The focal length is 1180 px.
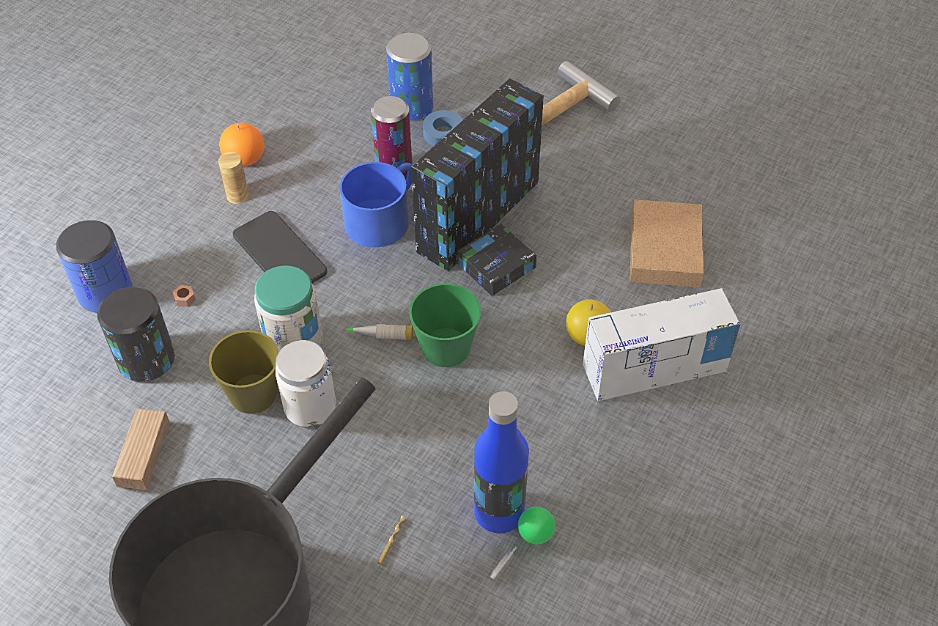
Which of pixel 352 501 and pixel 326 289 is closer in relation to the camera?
pixel 352 501

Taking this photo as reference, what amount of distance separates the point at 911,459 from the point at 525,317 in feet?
1.683

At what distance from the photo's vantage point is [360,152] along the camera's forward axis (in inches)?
69.58

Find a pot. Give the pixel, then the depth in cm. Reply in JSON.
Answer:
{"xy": [222, 547], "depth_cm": 137.1}

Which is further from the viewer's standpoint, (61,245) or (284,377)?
(61,245)

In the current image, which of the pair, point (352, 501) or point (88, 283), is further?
point (88, 283)

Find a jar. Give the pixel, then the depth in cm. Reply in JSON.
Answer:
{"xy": [288, 306], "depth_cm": 144.0}

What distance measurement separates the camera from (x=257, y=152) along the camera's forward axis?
5.649ft

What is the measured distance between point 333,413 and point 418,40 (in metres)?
0.660

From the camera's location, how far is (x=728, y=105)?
1828mm

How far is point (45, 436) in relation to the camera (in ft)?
4.814

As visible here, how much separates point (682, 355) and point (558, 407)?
0.550 feet

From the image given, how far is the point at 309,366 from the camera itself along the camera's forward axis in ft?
4.609

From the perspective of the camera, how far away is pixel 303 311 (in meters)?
1.458

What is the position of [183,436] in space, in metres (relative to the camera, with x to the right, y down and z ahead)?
(-0.354, 0.153, 1.467)

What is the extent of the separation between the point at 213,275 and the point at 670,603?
749 millimetres

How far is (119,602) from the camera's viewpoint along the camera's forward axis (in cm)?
123.8

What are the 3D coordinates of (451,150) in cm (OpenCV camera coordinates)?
(-2.3, -21.0, 153.0)

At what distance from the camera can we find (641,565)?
1360 millimetres
